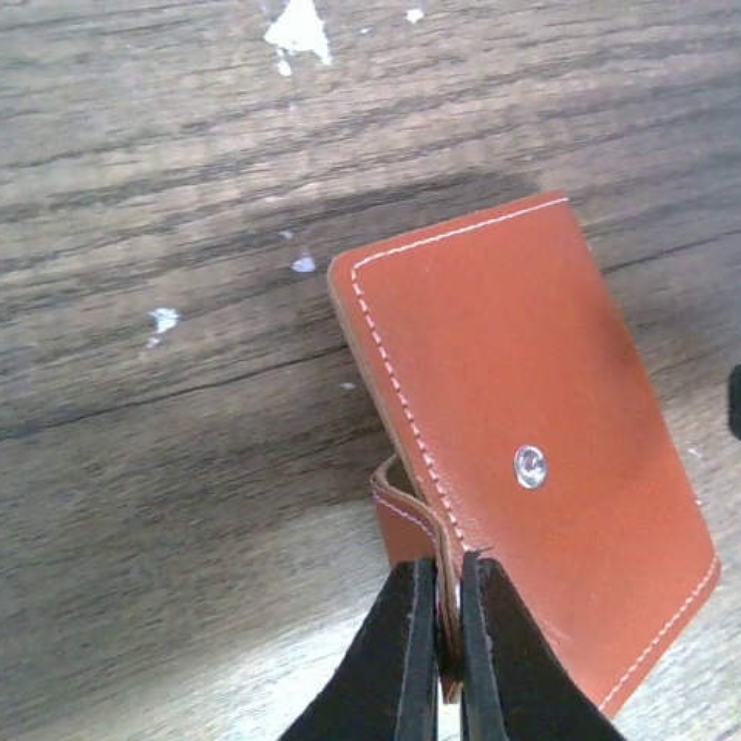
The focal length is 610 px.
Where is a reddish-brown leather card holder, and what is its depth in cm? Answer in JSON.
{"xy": [491, 343], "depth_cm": 12.0}
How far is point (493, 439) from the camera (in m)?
0.117
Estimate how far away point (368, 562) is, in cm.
14.2
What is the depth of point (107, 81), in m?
0.131
